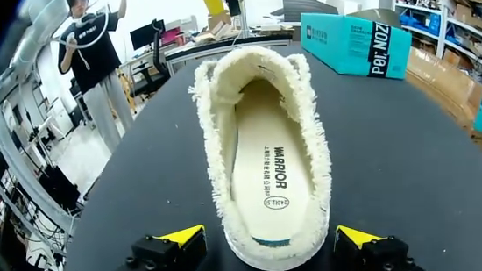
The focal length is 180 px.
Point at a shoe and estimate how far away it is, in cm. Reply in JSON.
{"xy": [287, 188], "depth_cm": 13.8}
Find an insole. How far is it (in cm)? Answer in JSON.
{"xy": [270, 190], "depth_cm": 13.7}
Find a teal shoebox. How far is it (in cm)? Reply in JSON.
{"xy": [356, 46], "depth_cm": 32.4}
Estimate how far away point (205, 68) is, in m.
0.122
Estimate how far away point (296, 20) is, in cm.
222.7
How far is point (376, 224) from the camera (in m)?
0.133
